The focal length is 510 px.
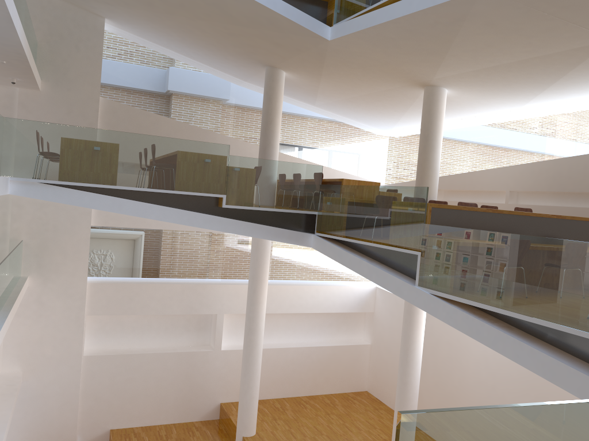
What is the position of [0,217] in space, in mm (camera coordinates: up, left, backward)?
(54, 6093, -10564)

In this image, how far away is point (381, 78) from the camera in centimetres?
978

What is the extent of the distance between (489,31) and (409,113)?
17.2ft

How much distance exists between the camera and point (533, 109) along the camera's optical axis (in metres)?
9.85

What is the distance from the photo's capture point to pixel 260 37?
9.22 meters

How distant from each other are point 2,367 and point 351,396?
8.49 m

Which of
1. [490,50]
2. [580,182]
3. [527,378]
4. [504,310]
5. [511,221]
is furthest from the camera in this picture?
[527,378]

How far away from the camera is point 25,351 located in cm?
1081

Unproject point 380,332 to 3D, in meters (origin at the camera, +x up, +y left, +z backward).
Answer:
(-3.06, -2.35, -13.97)

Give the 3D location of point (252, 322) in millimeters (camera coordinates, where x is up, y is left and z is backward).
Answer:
(-2192, 907, -10949)

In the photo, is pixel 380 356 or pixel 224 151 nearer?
pixel 224 151

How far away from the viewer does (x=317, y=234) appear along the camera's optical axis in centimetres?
842

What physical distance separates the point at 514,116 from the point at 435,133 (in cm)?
198

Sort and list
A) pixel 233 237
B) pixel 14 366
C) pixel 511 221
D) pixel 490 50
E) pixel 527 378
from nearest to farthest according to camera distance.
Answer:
pixel 511 221 < pixel 490 50 < pixel 527 378 < pixel 14 366 < pixel 233 237

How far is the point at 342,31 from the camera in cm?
801

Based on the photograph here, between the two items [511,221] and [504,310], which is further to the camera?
[511,221]

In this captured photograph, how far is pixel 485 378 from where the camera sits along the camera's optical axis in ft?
34.1

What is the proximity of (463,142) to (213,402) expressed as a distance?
8680mm

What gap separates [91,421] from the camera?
11551 millimetres

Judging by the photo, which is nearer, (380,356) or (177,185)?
(177,185)

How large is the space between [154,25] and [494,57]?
6693 millimetres

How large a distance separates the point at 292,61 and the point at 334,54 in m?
1.25

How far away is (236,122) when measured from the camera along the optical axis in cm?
1264
